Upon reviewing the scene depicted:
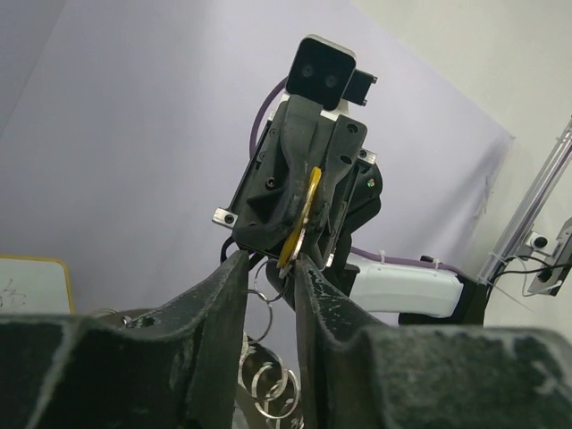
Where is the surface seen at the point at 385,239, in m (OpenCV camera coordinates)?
(0.242, 0.056, 0.842)

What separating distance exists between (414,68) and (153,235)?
68.6 cm

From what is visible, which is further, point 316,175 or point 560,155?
point 560,155

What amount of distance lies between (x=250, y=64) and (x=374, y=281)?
0.53 metres

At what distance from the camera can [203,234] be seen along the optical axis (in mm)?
724

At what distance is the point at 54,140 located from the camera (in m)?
0.66

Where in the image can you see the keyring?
(261, 308)

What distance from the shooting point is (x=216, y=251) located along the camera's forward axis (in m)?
0.73

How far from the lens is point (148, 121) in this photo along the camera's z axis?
678mm

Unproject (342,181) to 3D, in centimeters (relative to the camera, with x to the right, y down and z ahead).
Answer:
(3.7, -2.2, 22.2)

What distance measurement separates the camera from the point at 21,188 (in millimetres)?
661

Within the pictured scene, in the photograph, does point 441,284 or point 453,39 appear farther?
point 453,39

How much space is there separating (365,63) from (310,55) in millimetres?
595

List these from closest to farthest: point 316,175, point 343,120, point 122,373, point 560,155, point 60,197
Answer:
point 122,373
point 316,175
point 343,120
point 60,197
point 560,155

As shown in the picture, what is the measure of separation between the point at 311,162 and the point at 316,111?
2.00 inches

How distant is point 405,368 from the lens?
35mm

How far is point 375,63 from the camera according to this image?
776mm

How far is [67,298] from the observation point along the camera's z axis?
612 millimetres
